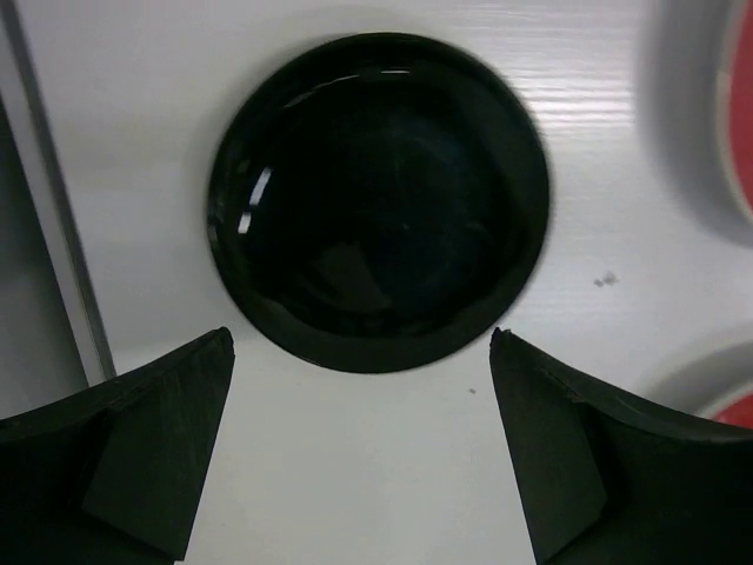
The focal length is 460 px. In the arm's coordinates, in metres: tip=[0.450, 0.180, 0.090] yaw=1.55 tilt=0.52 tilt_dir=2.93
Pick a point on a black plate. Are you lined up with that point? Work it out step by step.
Black plate: pixel (380, 183)
Where the gripper would land: (349, 274)
Error right in the image ≈ 0.014 m
Error up in the image ≈ 0.041 m
Image right, in the arm's axes = (cos(yaw), sin(yaw)) = (cos(1.55), sin(1.55)) = (0.021, 1.000)
Image up, in the arm's axes = (-sin(yaw), cos(yaw)) = (-1.000, 0.021)
Move = error right · image right + error up · image up = 0.014 · (0.021, 1.000) + 0.041 · (-1.000, 0.021) = (-0.041, 0.015) m
Target = tip + move = (0.450, 0.180) + (-0.041, 0.015) = (0.409, 0.195) m
Length of the move = √((-0.041)² + 0.015²) = 0.044 m
Lined up (within 0.02 m)? 0.044 ≥ 0.02, so no
